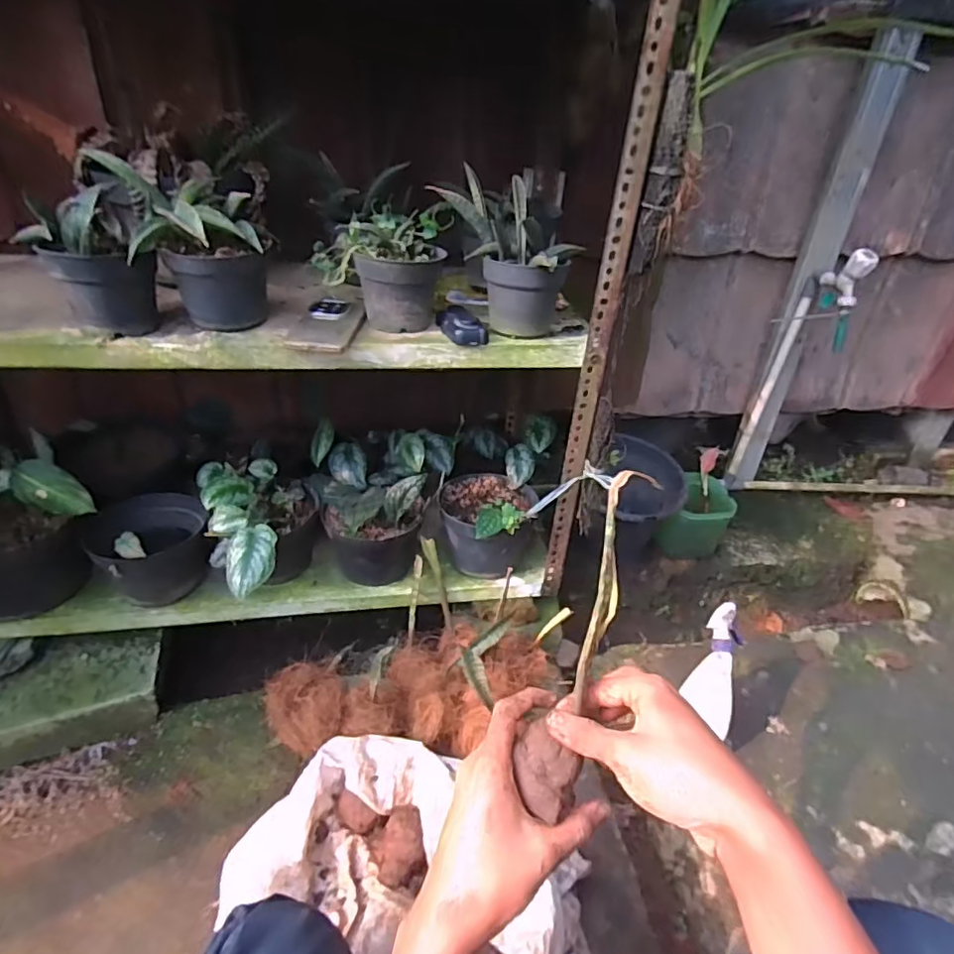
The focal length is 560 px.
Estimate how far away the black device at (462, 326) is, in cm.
78.0
